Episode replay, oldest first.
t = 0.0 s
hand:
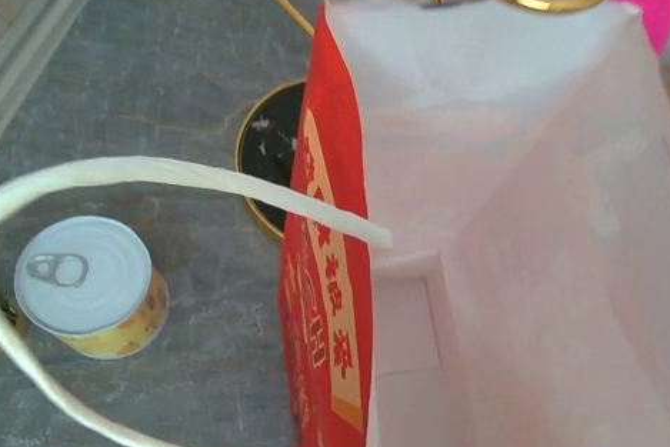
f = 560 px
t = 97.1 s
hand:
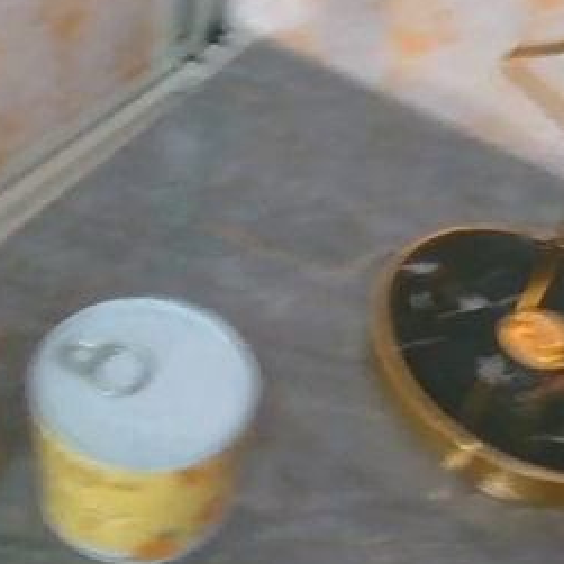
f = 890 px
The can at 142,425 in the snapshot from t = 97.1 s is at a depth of 288mm.
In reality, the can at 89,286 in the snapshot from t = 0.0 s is 93mm wide.
